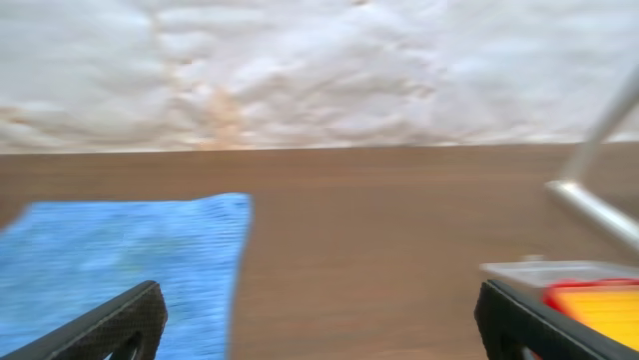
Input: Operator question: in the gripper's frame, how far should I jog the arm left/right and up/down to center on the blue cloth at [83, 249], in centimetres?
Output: 28.2 left, then 16.4 down
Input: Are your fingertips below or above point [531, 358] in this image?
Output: above
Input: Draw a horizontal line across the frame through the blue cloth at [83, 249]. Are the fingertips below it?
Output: yes
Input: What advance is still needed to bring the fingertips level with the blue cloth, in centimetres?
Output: 21.0
